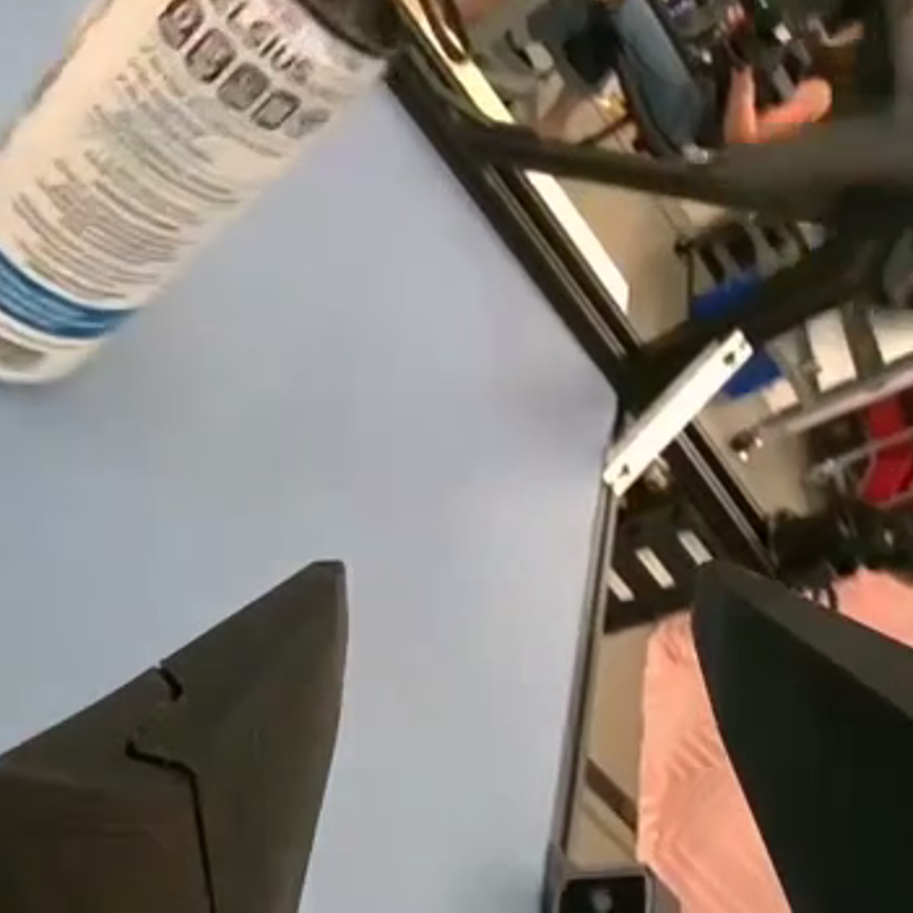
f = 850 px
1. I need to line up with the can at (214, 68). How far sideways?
2.3 in to the left
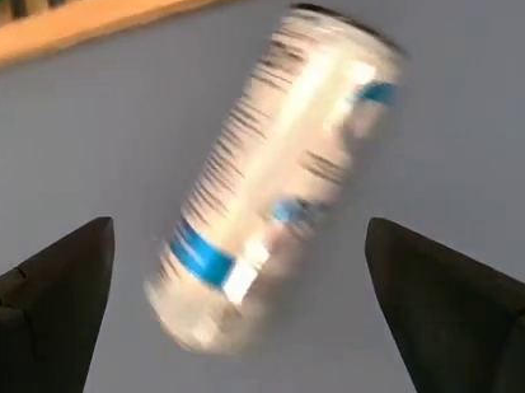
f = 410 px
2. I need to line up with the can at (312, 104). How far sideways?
1.2 in to the right
